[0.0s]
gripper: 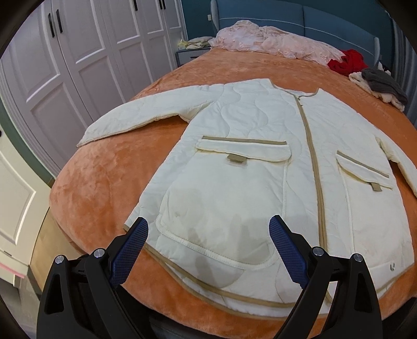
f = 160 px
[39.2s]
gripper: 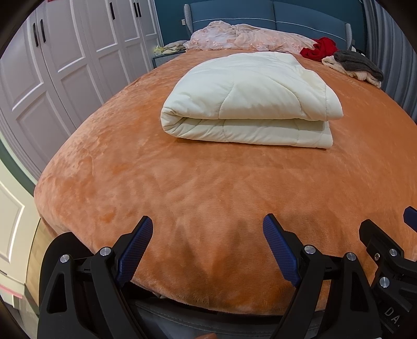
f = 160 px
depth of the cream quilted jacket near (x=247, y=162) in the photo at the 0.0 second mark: 23 centimetres
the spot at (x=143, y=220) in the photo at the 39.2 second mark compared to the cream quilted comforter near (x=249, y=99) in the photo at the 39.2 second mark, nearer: The spot at (x=143, y=220) in the photo at the 39.2 second mark
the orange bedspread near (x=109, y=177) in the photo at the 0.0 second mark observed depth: 27 centimetres
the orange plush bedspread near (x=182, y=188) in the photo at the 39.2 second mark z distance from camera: 18 centimetres
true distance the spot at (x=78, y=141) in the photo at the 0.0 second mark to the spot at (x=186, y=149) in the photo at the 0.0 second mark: 98 centimetres
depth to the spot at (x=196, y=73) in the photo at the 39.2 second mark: 22 centimetres
